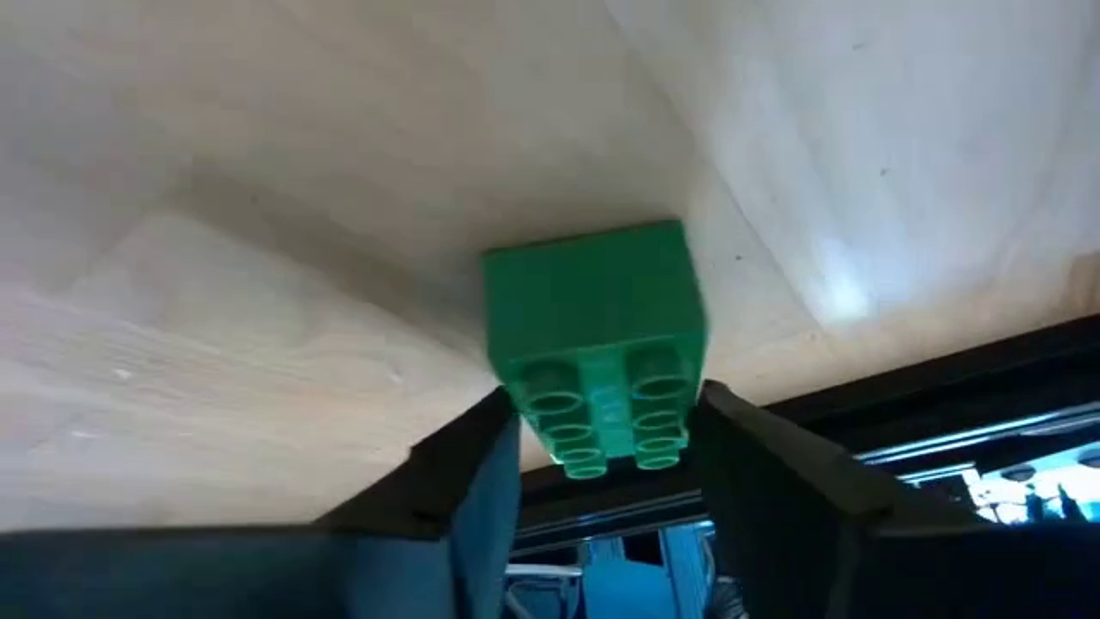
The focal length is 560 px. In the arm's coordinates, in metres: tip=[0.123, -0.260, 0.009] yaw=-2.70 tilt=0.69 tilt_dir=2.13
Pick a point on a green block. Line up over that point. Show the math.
Green block: at (593, 300)
Going straight down, the gripper lands at: (605, 407)
Error right in the picture ≈ -0.003 m
Error up in the picture ≈ 0.033 m
Picture right, in the arm's axes = (cos(yaw), sin(yaw)) = (cos(-2.70), sin(-2.70)) = (-0.904, -0.427)
Picture up, in the arm's axes = (-sin(yaw), cos(yaw)) = (0.427, -0.904)
Move = error right × picture right + error up × picture up = -0.003 × (-0.904, -0.427) + 0.033 × (0.427, -0.904) = (0.017, -0.029) m
New position = tip + move = (0.123, -0.260) + (0.017, -0.029) = (0.140, -0.289) m
Distance to move = √(0.017² + (-0.029)²) = 0.034 m
Lined up before moving (within 0.02 m)? 0.034 ≥ 0.02, so no
